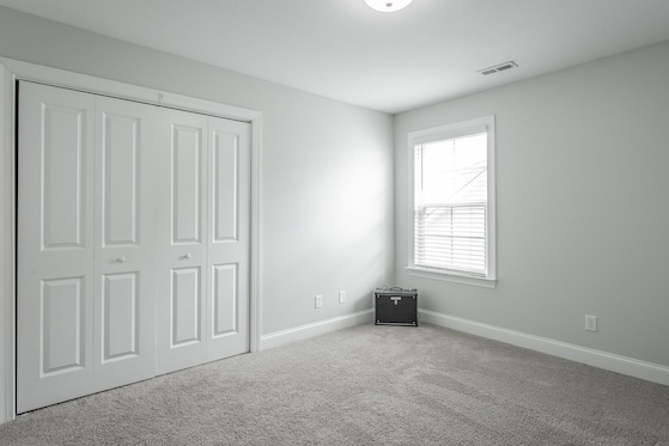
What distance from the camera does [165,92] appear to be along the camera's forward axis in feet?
10.1

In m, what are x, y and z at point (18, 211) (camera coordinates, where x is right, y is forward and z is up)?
(-2.01, 2.52, 0.07)

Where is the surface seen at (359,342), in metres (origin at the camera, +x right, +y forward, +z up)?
(0.26, 3.78, -1.20)

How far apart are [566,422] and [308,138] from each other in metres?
3.23

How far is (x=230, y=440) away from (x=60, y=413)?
1220mm

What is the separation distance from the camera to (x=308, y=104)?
3994 mm

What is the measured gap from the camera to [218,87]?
338cm

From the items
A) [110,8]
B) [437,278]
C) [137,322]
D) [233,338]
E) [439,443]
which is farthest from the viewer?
[437,278]

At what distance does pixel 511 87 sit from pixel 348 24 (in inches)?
77.0

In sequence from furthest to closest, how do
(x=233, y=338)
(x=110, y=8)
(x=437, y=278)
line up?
(x=437, y=278)
(x=233, y=338)
(x=110, y=8)

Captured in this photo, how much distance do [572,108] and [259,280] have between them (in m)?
3.21

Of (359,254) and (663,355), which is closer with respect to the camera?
(663,355)

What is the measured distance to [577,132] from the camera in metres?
3.21

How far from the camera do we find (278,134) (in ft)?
12.3

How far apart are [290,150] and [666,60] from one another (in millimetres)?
3158

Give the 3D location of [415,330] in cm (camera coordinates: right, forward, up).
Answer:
(91, 413, -119)

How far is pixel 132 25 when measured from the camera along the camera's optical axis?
2.70m

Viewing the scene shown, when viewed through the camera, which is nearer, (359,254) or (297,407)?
(297,407)

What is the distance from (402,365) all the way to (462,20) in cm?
267

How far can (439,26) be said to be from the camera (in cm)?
261

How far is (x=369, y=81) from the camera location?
3675 mm

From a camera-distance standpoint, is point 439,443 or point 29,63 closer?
point 439,443

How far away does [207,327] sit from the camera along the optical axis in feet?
10.9
